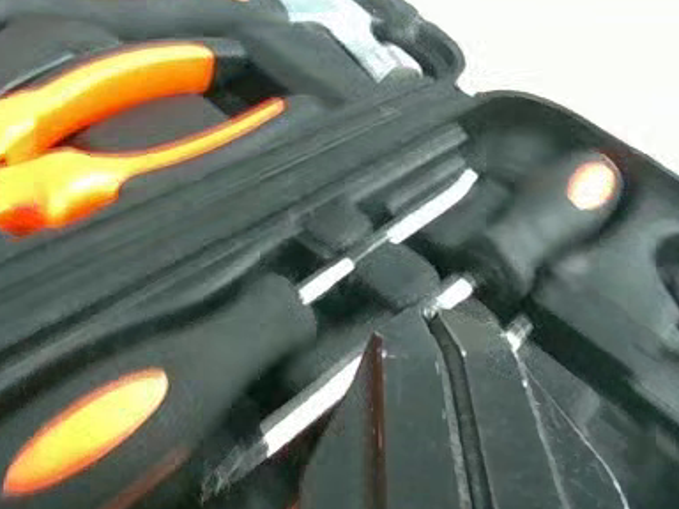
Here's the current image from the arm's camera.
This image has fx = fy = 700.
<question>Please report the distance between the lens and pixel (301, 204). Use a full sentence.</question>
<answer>From the viewpoint of this photo, pixel (301, 204) is 0.17 meters away.</answer>
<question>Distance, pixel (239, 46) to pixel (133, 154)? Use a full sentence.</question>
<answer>Between pixel (239, 46) and pixel (133, 154), the distance is 0.06 meters.</answer>
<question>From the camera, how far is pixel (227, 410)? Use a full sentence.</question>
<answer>The distance from the camera to pixel (227, 410) comes out to 0.13 meters.</answer>
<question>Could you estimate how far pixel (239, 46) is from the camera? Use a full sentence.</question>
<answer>The distance from the camera to pixel (239, 46) comes out to 0.21 meters.</answer>
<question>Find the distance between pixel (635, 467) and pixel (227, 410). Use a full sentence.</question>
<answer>The Euclidean distance from pixel (635, 467) to pixel (227, 410) measures 0.09 meters.</answer>
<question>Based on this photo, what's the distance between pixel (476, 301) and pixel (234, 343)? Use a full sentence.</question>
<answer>From pixel (476, 301) to pixel (234, 343) it is 0.07 meters.</answer>
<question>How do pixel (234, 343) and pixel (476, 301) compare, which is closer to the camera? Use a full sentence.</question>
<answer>Of the two, pixel (234, 343) and pixel (476, 301), the one nearest the camera is pixel (234, 343).</answer>
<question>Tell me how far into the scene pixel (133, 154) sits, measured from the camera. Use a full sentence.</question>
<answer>From the viewpoint of this photo, pixel (133, 154) is 0.17 meters away.</answer>
